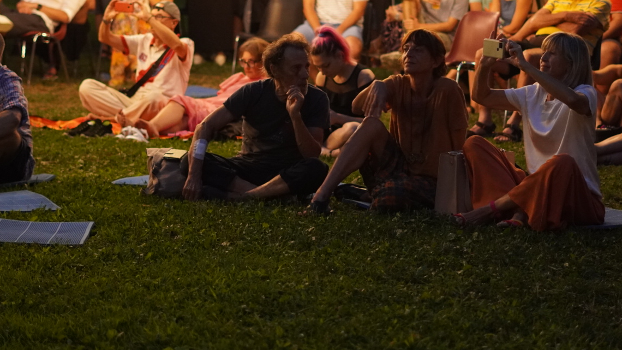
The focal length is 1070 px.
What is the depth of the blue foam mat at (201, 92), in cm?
1031.2
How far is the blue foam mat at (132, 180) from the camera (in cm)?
625.6
